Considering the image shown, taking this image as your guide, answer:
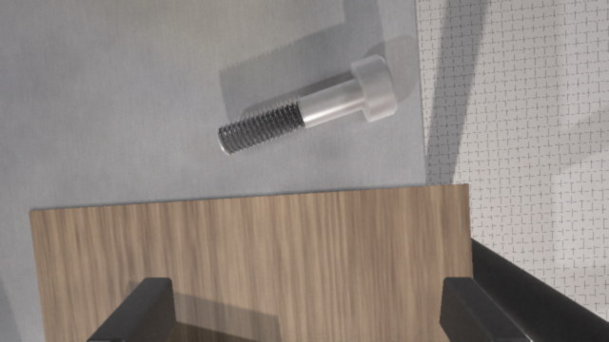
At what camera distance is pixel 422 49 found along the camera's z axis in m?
1.073

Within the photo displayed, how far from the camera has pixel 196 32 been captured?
0.733ft

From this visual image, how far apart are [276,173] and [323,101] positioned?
64 millimetres

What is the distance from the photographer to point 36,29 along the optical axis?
0.232 metres

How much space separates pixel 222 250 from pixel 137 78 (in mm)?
139

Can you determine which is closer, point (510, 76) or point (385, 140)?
point (385, 140)

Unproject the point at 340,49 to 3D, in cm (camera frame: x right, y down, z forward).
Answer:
(2.4, -8.3, 21.6)

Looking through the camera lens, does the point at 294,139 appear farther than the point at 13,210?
No

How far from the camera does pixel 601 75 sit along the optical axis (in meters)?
1.034

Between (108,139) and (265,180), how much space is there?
4.75 inches

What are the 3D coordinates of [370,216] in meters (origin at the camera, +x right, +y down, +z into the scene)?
(0.046, 0.031, 0.221)

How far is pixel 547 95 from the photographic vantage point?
105.1 centimetres

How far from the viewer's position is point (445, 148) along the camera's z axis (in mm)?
1088

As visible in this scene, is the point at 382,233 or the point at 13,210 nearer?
the point at 382,233

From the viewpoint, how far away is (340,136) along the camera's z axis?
8.67 inches

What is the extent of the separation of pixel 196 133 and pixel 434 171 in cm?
101.6

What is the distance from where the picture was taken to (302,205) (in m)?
0.224
